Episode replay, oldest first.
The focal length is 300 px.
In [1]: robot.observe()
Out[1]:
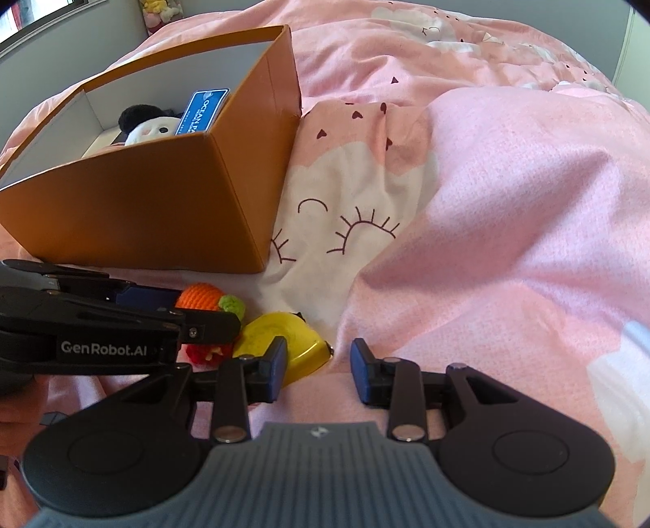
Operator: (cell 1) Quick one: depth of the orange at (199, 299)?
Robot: 18.0 cm.
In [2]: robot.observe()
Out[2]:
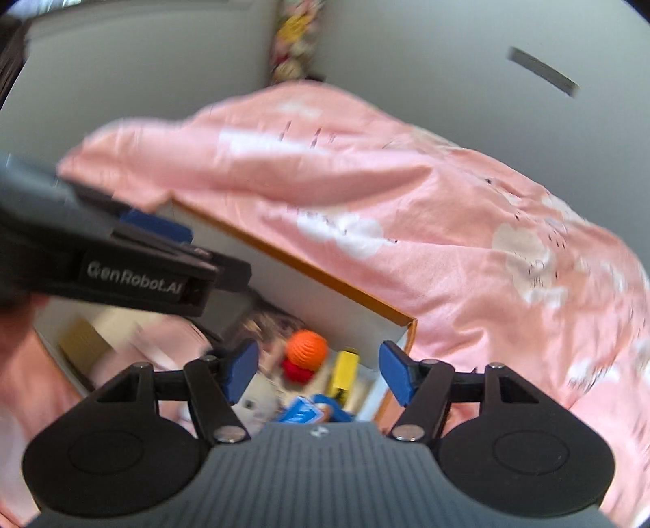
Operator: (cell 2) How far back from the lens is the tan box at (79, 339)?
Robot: 23.5 cm.
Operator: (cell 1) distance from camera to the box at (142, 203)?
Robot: 15.3 cm.
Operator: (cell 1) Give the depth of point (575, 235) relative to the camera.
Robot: 10.4 cm.
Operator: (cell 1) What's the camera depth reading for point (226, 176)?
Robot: 13.9 cm.
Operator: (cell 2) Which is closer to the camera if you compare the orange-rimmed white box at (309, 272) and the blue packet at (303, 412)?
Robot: The blue packet.
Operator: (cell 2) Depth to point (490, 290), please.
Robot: 36.4 cm.
